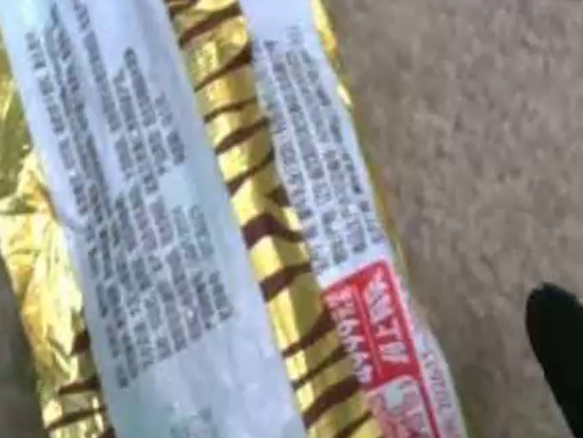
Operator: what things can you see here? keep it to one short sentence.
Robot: there's a shiny gold wrapper with dark stripes and printed labels, a grey-brown carpet-like surface, and a black rounded tip at the edge.
Operator: Where along the depth axis is the gold foil wrapper at (221, 267), counting from the camera? [cm] Leave out the unit.
Robot: 11.1
Operator: please estimate depth for the spot at pixel (563, 182)
[cm] Leave out the unit.
Robot: 14.7
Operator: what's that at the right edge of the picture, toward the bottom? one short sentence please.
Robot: it's a black rounded tip, probably one of the gripper's fingers.
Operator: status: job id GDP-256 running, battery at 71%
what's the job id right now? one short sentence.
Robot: the job id is GDP-256.
Operator: Of the spot at pixel (303, 206) and the spot at pixel (370, 96), which has the smaller depth?
Robot: spot at pixel (303, 206)
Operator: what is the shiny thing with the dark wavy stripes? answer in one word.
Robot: wrapper
Operator: Guess how far the spot at pixel (111, 103) is from the lens. [cm] Leave out the unit.
Robot: 11.8
